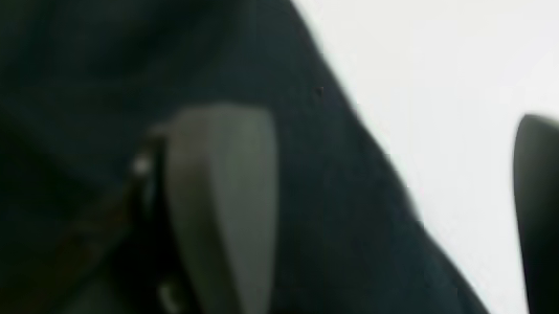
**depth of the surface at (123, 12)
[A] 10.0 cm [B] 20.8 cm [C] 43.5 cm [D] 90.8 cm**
B

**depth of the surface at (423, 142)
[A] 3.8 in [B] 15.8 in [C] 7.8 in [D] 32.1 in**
C

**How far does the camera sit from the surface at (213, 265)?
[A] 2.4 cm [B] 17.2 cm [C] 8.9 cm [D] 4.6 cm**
C

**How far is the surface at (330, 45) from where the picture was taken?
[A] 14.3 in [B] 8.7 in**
B

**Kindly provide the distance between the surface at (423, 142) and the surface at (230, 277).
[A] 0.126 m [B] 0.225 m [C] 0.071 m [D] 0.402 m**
A

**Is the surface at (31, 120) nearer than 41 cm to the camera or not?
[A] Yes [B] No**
A

